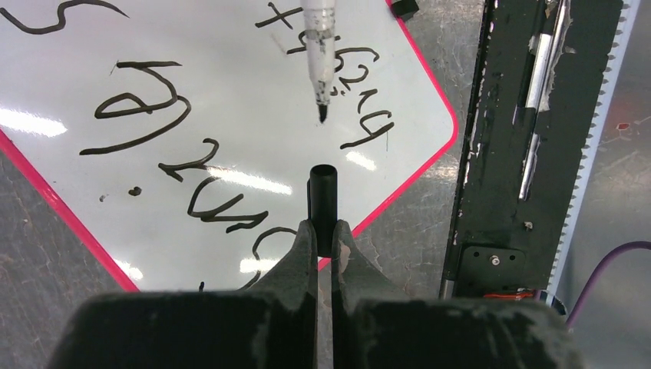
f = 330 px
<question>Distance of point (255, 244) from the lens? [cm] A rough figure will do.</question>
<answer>22 cm.</answer>
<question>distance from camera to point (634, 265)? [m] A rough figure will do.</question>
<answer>0.37 m.</answer>
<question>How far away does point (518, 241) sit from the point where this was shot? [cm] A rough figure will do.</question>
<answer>37 cm.</answer>
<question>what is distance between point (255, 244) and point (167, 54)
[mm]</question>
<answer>135 mm.</answer>
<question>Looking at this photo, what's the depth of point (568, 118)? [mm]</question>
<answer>335 mm.</answer>
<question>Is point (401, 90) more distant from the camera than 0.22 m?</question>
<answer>Yes.</answer>
